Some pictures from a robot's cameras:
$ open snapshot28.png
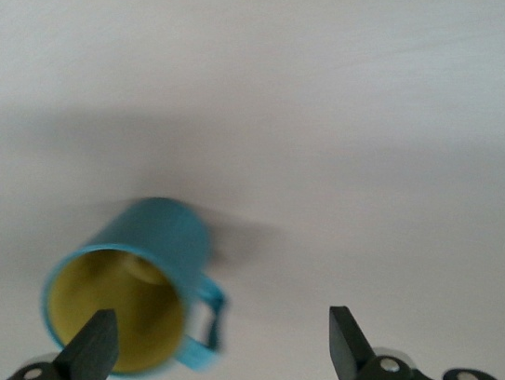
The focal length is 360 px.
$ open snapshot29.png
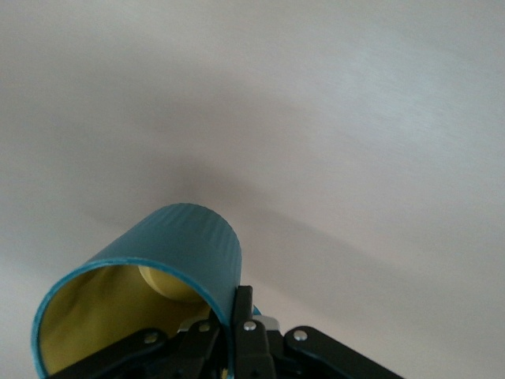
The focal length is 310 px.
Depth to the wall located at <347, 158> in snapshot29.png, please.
~267 millimetres

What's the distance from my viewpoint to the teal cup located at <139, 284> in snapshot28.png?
~277 millimetres

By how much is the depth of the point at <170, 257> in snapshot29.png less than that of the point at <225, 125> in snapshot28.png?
138 millimetres

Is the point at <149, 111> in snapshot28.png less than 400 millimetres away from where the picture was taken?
yep

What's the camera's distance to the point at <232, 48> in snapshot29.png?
~250 millimetres

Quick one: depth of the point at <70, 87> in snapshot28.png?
~264 millimetres

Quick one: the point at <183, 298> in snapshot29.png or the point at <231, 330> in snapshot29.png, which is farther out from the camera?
the point at <183, 298> in snapshot29.png

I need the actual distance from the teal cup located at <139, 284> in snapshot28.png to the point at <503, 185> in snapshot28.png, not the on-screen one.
~290 millimetres

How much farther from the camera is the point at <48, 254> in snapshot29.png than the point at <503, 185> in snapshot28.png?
56 millimetres

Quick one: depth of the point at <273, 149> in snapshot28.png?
~273 millimetres

